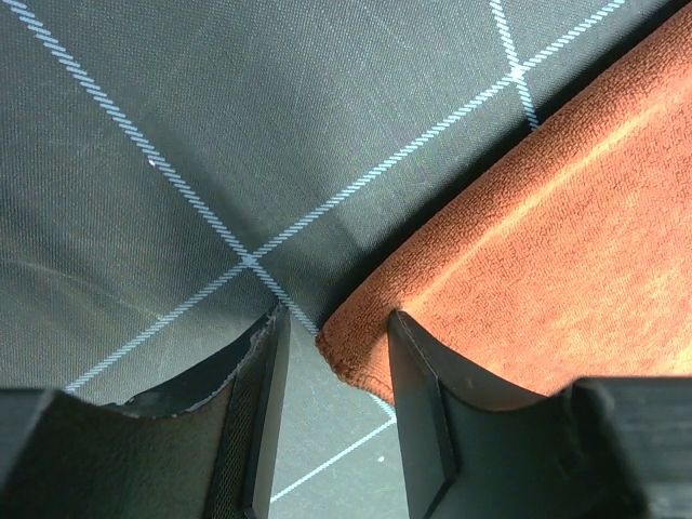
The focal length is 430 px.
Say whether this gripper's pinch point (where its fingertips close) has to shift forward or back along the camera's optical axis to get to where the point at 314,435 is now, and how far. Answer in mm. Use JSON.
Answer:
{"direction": "forward", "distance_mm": 40}

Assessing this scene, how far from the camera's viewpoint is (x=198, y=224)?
13.0 centimetres

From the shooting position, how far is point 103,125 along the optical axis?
4.34 inches

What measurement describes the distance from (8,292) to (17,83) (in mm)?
60

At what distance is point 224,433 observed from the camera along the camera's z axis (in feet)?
0.219

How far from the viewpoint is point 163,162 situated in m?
0.119

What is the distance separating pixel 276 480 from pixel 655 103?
21.2 cm

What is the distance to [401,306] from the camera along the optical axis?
0.146 m

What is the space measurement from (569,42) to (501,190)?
0.051 metres

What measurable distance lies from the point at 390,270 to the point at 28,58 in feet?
0.371

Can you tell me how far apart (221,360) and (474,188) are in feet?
0.319

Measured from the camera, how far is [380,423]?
0.648ft

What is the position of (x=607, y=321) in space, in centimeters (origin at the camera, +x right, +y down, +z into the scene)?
(12.0, 2.8, 19.4)

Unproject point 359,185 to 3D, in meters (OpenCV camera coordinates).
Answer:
(0.004, -0.025, 0.137)

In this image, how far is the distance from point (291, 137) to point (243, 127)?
1.4 centimetres

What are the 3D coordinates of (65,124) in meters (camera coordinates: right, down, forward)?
(-0.072, -0.035, 0.108)

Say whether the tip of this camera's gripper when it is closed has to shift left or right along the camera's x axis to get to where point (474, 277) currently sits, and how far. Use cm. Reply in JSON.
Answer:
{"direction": "right", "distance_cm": 5.1}

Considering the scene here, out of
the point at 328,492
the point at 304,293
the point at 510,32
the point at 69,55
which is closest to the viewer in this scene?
the point at 69,55

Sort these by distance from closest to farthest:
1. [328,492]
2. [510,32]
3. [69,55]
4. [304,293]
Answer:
1. [69,55]
2. [510,32]
3. [304,293]
4. [328,492]

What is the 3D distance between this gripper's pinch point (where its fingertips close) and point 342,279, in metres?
0.013

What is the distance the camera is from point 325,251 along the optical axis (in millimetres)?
146

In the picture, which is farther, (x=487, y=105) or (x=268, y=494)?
(x=487, y=105)

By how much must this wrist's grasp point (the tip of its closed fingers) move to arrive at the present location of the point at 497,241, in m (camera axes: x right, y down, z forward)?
(0.058, -0.025, 0.003)

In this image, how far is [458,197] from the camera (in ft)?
0.473

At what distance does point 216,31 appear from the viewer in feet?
0.351

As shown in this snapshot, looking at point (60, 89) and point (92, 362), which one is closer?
point (60, 89)

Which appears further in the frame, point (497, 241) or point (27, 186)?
point (497, 241)
